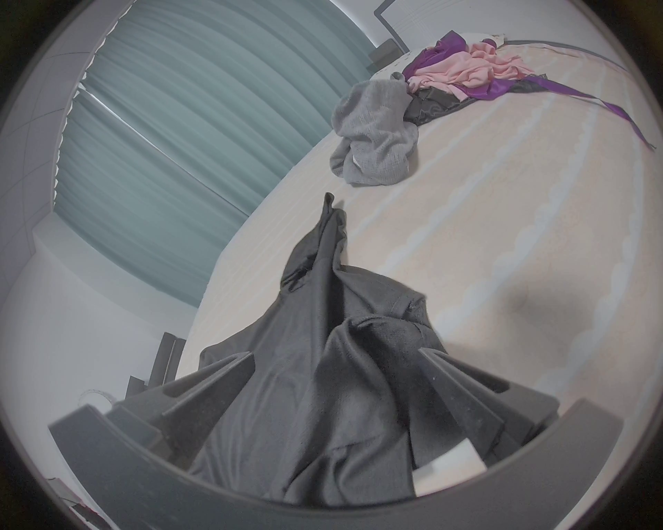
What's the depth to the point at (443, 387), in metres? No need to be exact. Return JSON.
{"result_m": 0.06}
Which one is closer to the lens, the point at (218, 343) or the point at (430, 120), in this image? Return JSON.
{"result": "point at (430, 120)"}
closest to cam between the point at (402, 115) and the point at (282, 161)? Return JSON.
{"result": "point at (402, 115)"}
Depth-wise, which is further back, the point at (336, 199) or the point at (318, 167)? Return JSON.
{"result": "point at (318, 167)"}
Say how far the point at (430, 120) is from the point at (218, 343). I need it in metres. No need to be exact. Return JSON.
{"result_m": 0.66}
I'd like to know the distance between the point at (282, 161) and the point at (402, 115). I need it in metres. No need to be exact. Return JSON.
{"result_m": 1.25}
